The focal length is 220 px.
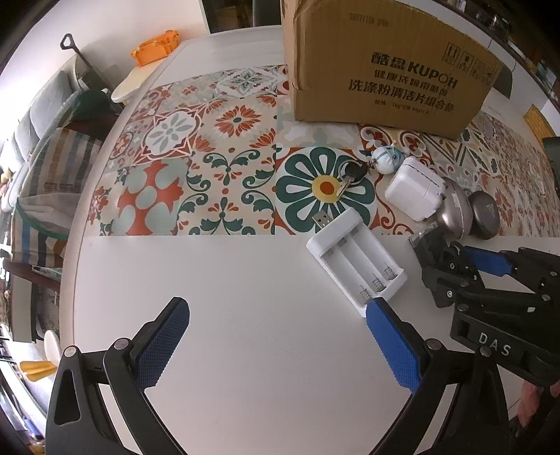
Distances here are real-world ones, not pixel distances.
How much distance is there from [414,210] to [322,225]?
83mm

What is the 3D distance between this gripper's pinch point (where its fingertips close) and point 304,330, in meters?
0.044

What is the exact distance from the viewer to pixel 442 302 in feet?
0.438

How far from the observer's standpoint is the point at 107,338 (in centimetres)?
15.0

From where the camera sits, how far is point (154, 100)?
0.260m

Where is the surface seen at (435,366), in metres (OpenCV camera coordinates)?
(0.055, 0.045, 0.049)

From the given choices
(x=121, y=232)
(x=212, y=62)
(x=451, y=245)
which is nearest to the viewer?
(x=451, y=245)

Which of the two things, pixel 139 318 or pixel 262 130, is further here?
pixel 262 130

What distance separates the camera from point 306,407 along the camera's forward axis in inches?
5.07

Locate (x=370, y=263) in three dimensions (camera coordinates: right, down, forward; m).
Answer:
(0.072, 0.020, 0.155)

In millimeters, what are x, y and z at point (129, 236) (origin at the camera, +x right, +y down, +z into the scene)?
(-151, -1, 182)

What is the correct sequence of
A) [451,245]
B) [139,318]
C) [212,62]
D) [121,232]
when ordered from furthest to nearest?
[212,62]
[121,232]
[139,318]
[451,245]

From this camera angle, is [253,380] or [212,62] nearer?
[253,380]

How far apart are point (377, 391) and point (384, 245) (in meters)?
0.125

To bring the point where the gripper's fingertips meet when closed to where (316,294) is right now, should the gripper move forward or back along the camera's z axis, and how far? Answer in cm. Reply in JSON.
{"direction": "forward", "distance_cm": 2.7}

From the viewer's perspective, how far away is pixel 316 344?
14.6 cm

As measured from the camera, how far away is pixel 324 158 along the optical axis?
195 mm

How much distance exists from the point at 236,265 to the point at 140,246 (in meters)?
0.101

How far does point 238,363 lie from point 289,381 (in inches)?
1.64

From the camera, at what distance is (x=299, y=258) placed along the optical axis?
0.167 metres

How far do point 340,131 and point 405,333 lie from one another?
0.207m

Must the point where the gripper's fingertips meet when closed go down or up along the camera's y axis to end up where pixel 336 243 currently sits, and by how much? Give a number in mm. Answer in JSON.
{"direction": "up", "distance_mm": 30}

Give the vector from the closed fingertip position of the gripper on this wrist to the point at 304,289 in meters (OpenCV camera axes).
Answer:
(0.021, 0.004, 0.029)

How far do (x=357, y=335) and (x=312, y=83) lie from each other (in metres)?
0.215

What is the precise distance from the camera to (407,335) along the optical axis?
6.9 centimetres

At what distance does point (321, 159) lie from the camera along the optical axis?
0.195m

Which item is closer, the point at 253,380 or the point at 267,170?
the point at 253,380
